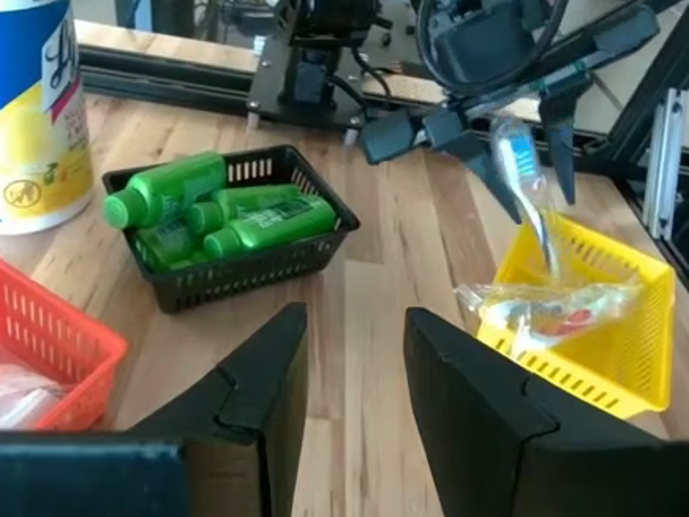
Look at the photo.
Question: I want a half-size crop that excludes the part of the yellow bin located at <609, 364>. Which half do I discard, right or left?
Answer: Right.

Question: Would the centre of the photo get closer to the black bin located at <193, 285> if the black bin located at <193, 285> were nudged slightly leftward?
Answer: No.

